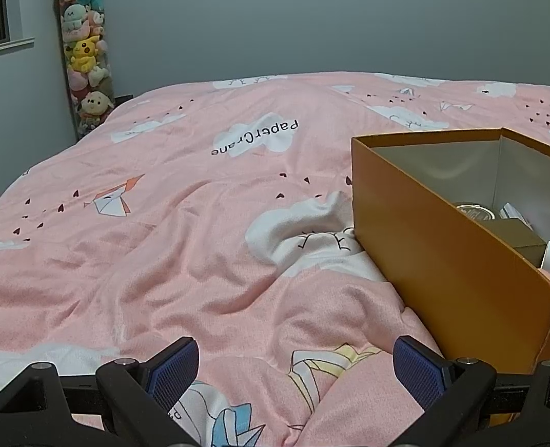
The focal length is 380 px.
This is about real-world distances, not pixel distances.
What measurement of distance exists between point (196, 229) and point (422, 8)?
2212mm

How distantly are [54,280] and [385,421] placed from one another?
36.1 centimetres

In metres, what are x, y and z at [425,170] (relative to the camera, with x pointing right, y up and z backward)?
(0.179, 0.066, -0.435)

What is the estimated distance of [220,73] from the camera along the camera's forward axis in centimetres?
217.1

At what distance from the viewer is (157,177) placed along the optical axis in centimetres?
62.3

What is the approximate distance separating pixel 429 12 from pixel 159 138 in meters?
2.00

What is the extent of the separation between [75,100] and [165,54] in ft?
2.00

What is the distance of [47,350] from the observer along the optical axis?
0.25 m

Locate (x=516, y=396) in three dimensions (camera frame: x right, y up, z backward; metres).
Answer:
(0.064, -0.045, -0.080)

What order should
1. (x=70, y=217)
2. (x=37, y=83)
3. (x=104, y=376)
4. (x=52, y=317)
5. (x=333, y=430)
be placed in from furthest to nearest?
(x=37, y=83)
(x=70, y=217)
(x=52, y=317)
(x=333, y=430)
(x=104, y=376)

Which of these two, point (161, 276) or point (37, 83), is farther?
point (37, 83)

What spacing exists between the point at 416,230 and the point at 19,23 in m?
2.14

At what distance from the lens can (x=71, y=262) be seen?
1.350 ft

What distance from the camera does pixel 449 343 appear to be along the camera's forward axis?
250 millimetres

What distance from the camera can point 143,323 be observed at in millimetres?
337

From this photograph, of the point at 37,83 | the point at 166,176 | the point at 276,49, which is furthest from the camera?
the point at 276,49

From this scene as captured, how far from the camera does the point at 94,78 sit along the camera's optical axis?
6.481 ft

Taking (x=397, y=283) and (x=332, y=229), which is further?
(x=332, y=229)

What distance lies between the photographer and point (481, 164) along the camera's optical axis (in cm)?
44.6

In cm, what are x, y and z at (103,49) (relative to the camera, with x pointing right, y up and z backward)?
(-101.7, 104.2, -194.6)

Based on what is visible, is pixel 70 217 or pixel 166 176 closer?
pixel 70 217

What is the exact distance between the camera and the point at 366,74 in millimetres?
1348

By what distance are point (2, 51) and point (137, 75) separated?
91.3 centimetres
